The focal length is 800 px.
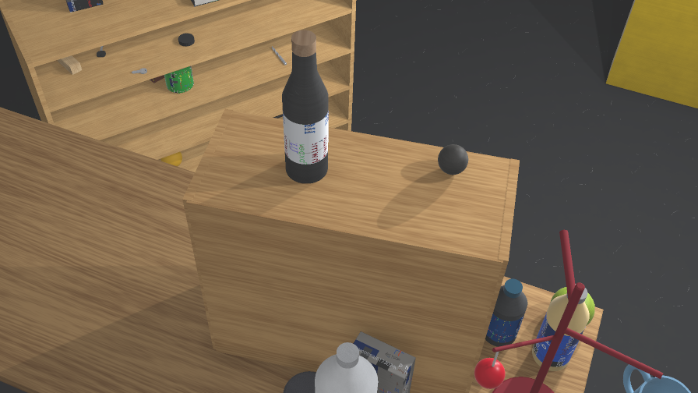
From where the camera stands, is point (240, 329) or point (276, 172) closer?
point (276, 172)

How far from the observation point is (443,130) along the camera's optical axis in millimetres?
2699

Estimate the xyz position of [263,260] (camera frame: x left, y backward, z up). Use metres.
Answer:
(0.123, -1.153, -0.093)

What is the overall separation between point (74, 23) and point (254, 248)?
3.389 feet

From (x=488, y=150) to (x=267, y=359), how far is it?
4.826 feet

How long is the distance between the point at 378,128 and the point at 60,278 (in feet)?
4.665

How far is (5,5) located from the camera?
6.330 feet

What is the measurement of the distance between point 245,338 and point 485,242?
19.12 inches

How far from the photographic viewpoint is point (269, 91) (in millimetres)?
2373

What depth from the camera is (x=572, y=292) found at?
1.059 m

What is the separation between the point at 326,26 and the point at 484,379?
4.867ft

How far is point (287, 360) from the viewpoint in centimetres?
136.4

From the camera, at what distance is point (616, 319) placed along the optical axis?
2.231 meters

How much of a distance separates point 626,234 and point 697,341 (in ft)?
1.269

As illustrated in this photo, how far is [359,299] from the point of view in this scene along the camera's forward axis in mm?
1173

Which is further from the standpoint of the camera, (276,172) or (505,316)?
(505,316)

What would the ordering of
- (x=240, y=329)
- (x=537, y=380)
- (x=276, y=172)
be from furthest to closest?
(x=240, y=329)
(x=537, y=380)
(x=276, y=172)

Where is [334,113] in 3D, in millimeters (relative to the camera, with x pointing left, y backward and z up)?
(45, -2521, 262)

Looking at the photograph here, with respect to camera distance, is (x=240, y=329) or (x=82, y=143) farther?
(x=82, y=143)

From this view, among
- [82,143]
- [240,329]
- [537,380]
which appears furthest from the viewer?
[82,143]

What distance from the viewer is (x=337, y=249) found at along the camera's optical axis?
3.585ft

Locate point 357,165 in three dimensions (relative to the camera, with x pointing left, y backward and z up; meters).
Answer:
(-0.013, -1.140, 0.044)

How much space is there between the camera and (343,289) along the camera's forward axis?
3.818 ft
